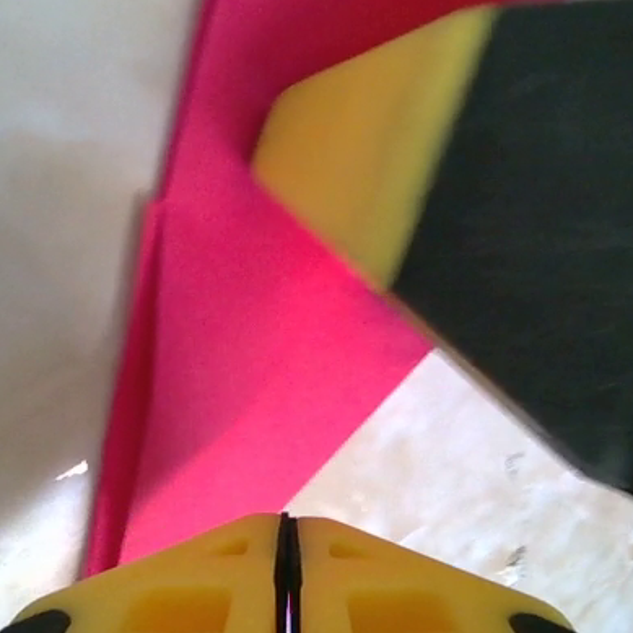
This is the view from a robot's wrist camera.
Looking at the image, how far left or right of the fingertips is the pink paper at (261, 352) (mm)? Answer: left: 6 mm
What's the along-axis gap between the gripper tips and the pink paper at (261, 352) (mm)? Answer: 36 mm
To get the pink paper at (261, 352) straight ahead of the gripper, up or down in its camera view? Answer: up
